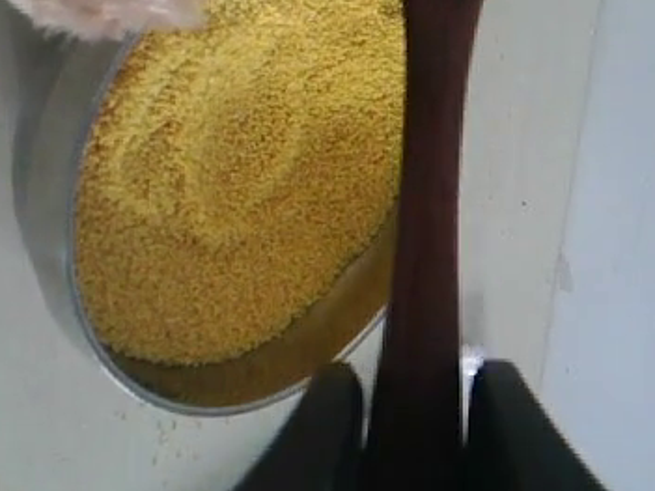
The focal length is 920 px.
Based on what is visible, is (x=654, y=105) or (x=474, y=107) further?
(x=654, y=105)

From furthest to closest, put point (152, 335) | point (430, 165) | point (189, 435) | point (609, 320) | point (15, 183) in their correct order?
point (609, 320) > point (189, 435) > point (152, 335) > point (15, 183) > point (430, 165)

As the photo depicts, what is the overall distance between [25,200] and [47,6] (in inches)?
2.64

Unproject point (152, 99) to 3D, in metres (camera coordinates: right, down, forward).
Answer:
(-0.044, -0.037, 0.237)

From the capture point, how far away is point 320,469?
0.090 metres

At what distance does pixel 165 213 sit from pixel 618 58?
0.307 m

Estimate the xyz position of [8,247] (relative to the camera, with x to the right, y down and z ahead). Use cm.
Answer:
(-9.1, 0.0, 27.8)

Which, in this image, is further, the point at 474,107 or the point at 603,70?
the point at 603,70

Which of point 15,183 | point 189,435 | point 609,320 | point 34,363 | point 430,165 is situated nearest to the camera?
point 430,165

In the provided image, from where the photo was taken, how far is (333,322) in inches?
12.11

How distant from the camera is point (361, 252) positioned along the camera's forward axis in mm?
317

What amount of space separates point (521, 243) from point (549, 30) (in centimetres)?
11.5

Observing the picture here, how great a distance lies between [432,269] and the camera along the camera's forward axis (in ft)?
0.337

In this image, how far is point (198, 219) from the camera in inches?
10.48

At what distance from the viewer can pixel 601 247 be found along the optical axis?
0.505 metres

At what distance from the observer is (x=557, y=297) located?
1.750 feet

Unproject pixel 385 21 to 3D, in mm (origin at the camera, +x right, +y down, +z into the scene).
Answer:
(17, -68, 277)

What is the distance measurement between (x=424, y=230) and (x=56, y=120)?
13.6 centimetres

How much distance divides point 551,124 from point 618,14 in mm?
68

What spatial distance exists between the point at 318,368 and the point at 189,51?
0.112 metres

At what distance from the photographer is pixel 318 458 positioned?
9.2 centimetres

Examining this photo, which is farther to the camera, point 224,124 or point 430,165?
point 224,124

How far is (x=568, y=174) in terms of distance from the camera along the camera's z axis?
502 millimetres
